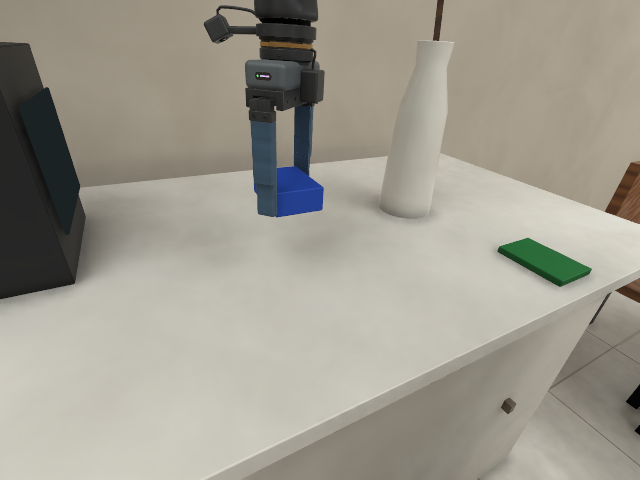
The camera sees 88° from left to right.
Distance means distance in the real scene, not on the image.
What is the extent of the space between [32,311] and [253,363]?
307 mm

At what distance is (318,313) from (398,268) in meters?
0.18

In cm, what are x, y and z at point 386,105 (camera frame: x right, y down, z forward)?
(24.1, -48.7, 120.4)

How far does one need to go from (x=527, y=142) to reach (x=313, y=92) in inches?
67.74

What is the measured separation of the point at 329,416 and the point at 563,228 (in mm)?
703

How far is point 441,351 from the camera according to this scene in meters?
0.41

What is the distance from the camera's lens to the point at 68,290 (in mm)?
473

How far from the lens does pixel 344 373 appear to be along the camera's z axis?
0.38 metres

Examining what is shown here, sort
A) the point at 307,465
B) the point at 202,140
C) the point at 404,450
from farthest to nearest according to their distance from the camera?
the point at 202,140 > the point at 404,450 > the point at 307,465

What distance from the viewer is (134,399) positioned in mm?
336

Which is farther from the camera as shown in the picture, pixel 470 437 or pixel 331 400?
pixel 470 437

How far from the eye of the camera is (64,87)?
772mm

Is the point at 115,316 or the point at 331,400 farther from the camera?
the point at 115,316

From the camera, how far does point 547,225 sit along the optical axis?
75.1 centimetres

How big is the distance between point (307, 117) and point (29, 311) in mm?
455

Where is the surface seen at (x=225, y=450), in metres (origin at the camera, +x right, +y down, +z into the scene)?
(-0.085, 0.189, 0.299)

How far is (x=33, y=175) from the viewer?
40.5 cm

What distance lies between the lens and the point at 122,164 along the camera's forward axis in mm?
900

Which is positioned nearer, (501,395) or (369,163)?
(501,395)

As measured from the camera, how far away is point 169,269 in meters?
0.53

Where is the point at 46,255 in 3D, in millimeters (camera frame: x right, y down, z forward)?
(-370, 21, 450)

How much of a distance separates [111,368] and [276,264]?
267mm

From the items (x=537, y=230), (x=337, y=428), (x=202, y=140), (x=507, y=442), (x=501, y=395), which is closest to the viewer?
(x=337, y=428)
